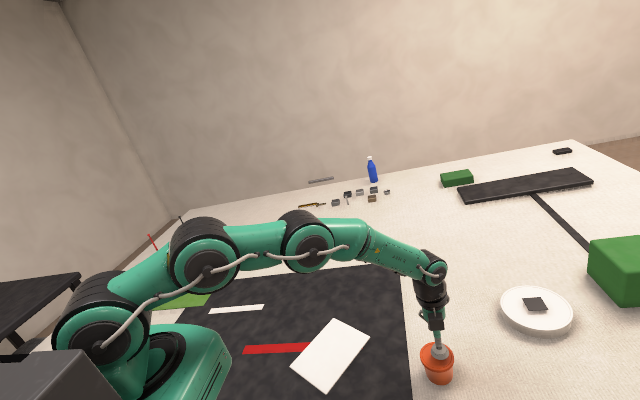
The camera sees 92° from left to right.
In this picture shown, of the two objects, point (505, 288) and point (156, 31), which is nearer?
point (505, 288)

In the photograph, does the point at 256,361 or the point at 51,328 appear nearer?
the point at 256,361

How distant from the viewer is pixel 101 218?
3626mm

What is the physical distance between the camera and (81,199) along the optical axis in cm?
343.7

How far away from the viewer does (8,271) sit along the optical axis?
271.5cm

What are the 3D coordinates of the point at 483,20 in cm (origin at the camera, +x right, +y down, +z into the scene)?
(157.7, -173.1, 299.8)

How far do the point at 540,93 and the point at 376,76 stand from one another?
66.16 inches

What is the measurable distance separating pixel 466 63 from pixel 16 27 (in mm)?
4533

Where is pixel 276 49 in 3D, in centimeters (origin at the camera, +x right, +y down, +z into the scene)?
(-47.7, -164.9, 340.7)

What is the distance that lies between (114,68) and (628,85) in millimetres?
5600

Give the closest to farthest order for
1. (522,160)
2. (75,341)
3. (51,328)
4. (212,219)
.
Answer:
(75,341), (212,219), (522,160), (51,328)

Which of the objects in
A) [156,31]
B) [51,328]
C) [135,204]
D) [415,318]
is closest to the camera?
[415,318]

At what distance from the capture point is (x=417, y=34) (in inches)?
123.44

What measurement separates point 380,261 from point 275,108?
3389mm

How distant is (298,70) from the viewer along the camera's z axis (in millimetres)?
3467

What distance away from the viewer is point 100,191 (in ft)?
12.041

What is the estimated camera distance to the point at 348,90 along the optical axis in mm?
3478

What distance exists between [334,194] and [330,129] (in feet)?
5.867

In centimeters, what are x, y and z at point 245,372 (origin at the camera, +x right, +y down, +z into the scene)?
(-23.9, 55.4, 99.9)

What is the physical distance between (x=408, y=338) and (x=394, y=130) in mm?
2964

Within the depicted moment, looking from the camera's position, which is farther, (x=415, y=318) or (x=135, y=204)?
(x=135, y=204)

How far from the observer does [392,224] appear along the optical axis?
157.5 centimetres

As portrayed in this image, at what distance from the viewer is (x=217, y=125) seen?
12.828ft
